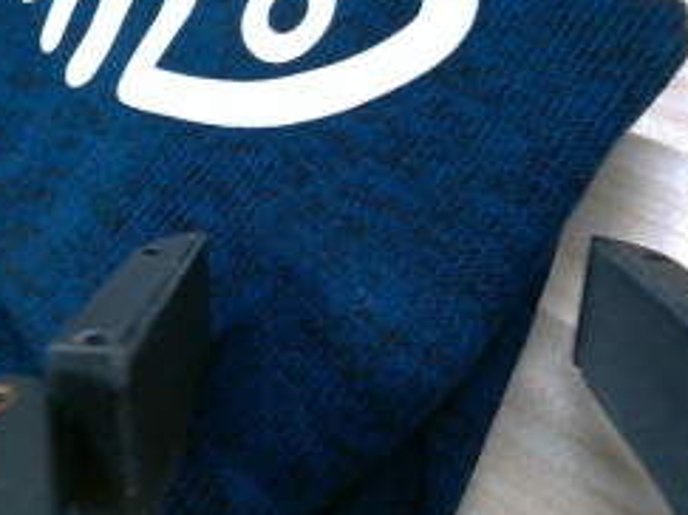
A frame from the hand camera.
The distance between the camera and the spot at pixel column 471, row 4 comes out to 4.2 inches.
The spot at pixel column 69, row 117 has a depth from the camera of 5.4 inches.
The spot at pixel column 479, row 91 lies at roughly 4.0 inches from the camera.
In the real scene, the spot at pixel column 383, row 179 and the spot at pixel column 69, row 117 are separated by 3.2 inches, point to point.
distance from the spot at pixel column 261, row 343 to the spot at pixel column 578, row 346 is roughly 1.9 inches
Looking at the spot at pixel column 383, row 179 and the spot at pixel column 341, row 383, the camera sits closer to the spot at pixel column 341, row 383.
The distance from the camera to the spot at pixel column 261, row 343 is 3.3 inches.
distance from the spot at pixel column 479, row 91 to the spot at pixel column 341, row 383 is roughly 2.1 inches
